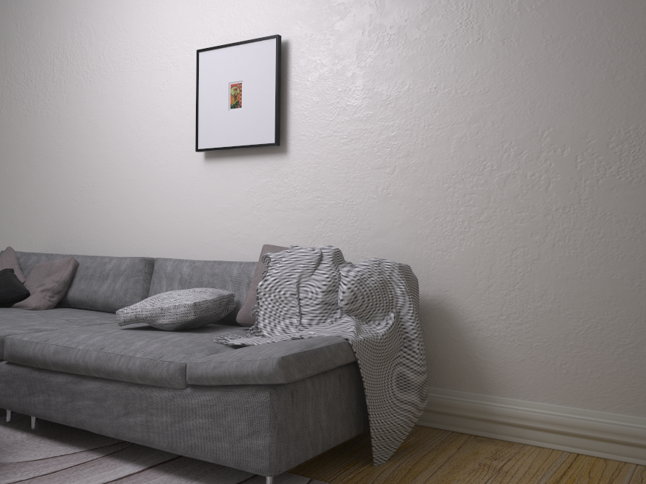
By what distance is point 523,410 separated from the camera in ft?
8.88

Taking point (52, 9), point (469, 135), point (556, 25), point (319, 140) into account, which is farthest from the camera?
point (52, 9)

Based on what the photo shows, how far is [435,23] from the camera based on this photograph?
2.96m

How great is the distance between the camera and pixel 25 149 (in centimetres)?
467

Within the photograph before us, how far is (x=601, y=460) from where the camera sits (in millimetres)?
2525

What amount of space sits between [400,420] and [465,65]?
5.13ft

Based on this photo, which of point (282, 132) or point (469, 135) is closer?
point (469, 135)

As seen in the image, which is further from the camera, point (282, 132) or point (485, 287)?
point (282, 132)

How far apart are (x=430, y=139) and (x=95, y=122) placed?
2387 millimetres

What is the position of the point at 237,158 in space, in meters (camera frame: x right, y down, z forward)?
(-0.48, -0.47, 3.60)

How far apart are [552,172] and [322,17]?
4.67 feet

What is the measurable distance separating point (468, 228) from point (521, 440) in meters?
0.94

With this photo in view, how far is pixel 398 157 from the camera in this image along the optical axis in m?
3.06

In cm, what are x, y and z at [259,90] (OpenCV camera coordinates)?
(-34, -80, 343)

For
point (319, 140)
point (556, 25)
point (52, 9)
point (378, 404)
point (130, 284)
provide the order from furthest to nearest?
point (52, 9), point (130, 284), point (319, 140), point (556, 25), point (378, 404)

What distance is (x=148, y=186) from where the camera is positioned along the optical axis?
3.98 m

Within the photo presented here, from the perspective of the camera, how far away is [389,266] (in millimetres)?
2745

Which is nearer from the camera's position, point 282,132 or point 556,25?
point 556,25

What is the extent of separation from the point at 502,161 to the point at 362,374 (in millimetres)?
1126

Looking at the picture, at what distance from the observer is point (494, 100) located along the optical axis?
9.21 ft

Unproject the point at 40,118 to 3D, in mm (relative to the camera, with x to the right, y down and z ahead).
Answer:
(-1984, -869, 4572)

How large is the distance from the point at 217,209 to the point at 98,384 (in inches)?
56.3

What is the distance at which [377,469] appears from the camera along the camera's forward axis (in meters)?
2.41
